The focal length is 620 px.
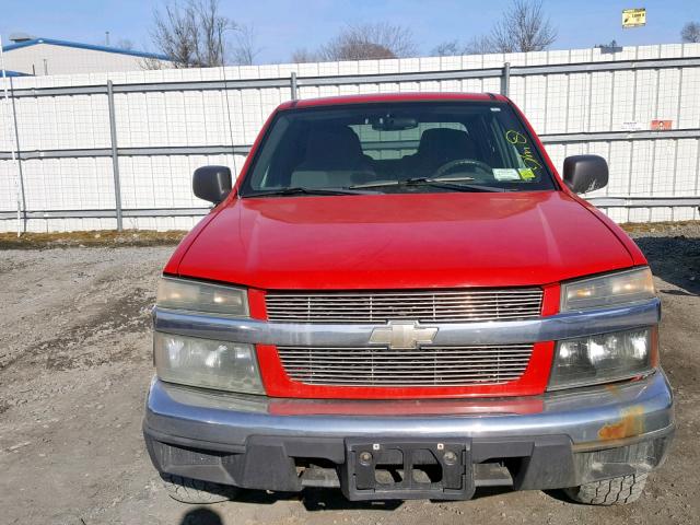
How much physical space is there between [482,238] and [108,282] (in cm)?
586

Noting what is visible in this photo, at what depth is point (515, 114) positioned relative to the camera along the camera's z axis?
3812 mm

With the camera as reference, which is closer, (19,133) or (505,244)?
(505,244)

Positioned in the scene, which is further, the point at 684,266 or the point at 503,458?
the point at 684,266

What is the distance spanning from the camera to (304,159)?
3.61 meters

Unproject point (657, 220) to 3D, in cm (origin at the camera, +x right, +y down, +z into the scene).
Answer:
(500, -68, 1005)

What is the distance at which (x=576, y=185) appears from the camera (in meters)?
3.51

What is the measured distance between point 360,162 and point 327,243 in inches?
50.1

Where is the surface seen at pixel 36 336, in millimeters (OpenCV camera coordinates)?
(-2804, 661, 5535)

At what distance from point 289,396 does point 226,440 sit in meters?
0.27

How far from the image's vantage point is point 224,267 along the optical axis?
2336 mm

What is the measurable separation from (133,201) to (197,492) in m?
8.72

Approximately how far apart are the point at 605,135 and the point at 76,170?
28.9 ft

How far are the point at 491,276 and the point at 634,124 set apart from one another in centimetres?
881

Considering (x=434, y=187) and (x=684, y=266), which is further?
(x=684, y=266)

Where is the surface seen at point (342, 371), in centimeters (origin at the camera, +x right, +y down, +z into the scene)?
(-3, 39, 223)

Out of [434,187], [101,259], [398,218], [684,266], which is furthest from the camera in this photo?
[101,259]

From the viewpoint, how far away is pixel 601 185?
3.57m

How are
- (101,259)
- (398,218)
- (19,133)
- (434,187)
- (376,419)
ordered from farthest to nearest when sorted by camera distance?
(19,133) > (101,259) > (434,187) > (398,218) > (376,419)

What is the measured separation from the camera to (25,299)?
6836 millimetres

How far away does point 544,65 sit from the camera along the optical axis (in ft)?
31.7

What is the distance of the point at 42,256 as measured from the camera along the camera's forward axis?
9.18 metres

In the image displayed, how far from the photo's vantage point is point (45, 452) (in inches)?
137
